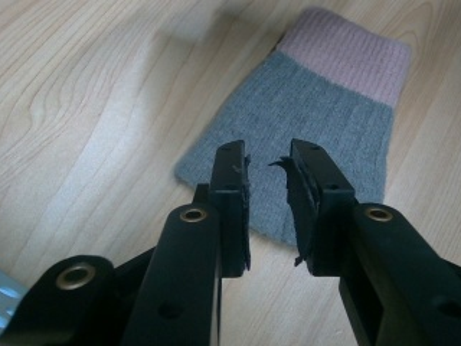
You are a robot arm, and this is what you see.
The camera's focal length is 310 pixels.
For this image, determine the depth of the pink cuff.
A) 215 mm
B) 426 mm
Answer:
A) 215 mm
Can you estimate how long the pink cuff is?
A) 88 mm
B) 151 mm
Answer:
A) 88 mm
